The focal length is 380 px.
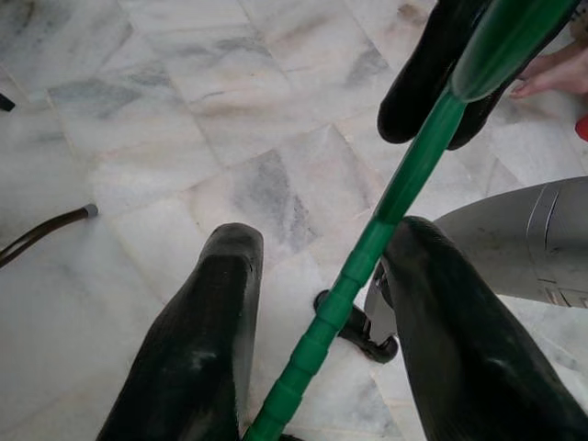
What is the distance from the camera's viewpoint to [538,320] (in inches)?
35.09

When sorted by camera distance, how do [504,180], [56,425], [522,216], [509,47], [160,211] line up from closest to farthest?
1. [509,47]
2. [522,216]
3. [56,425]
4. [160,211]
5. [504,180]

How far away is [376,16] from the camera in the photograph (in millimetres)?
1157

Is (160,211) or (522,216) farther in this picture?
(160,211)

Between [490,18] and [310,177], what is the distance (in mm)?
816

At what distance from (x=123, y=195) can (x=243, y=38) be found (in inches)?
21.17

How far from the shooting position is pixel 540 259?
27.1 centimetres

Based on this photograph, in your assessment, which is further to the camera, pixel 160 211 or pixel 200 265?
pixel 160 211

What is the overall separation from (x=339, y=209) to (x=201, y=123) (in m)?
0.38

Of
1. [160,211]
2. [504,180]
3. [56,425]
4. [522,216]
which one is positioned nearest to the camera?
[522,216]

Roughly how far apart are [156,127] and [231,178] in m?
0.21

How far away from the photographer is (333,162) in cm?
91.2

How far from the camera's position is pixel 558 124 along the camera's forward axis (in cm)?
116.2

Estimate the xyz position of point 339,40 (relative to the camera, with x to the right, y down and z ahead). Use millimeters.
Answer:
(120, -517, 1079)

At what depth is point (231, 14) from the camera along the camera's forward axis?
3.364 ft

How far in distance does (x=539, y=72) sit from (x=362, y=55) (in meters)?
0.52

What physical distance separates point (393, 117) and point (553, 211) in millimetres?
206

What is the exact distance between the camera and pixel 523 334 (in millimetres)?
62

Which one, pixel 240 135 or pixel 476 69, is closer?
pixel 476 69

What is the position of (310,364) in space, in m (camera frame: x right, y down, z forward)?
(0.003, 0.030, 0.078)

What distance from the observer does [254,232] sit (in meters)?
0.09

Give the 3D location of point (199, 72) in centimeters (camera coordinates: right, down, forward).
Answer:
(-24.5, -36.8, 93.0)

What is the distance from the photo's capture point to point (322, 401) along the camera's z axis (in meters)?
0.70
